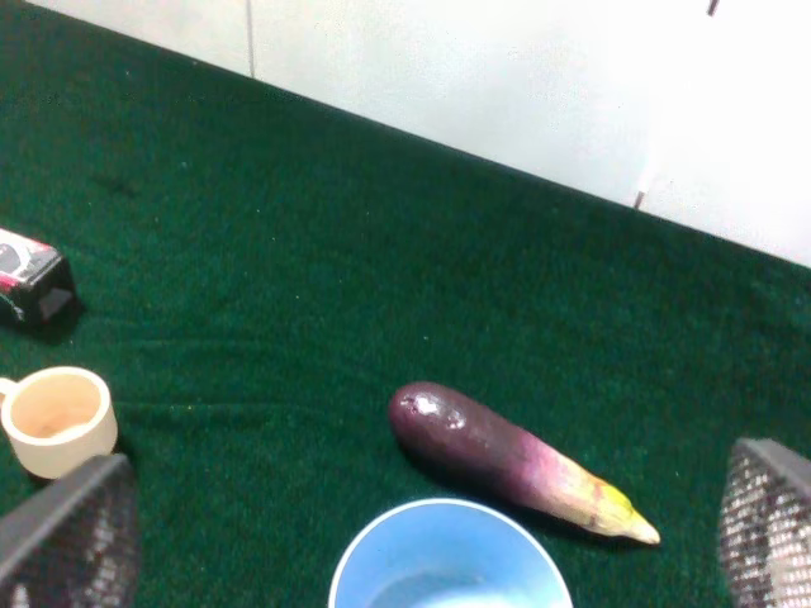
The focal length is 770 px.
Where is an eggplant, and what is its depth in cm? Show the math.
Location: (507, 457)
Edges: (391, 403), (659, 537)
Size in pixels = √((659 - 391)² + (537 - 403)²) = 300 px
True size ≈ 17.5 cm
Depth = focal length · true size / size in pixels = 770 · 17.5 / 300 = 44.9 cm
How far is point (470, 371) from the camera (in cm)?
53.7
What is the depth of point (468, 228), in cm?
65.1
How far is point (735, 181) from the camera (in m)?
0.647
